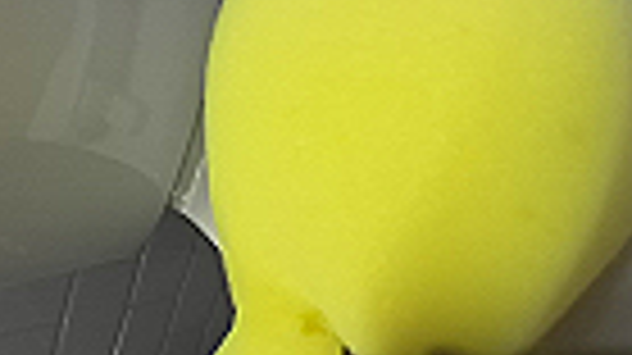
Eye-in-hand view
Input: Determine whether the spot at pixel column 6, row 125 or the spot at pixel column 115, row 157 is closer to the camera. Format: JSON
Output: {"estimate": "spot at pixel column 6, row 125"}
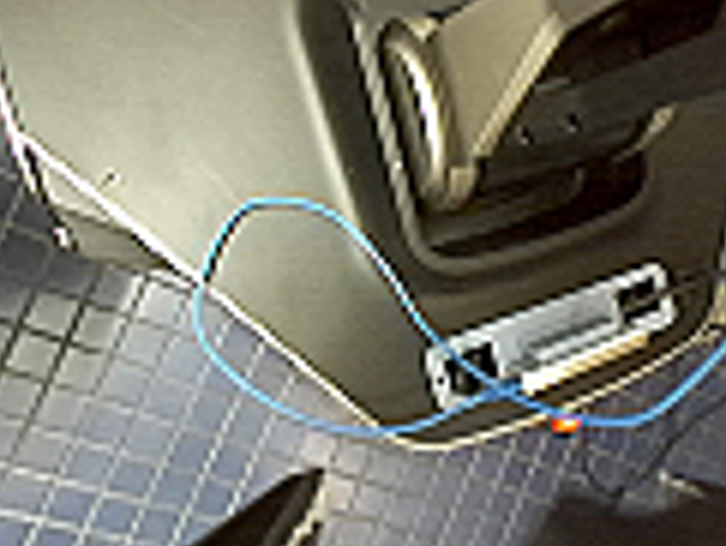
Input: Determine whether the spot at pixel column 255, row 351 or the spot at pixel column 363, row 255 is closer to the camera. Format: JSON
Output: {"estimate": "spot at pixel column 363, row 255"}
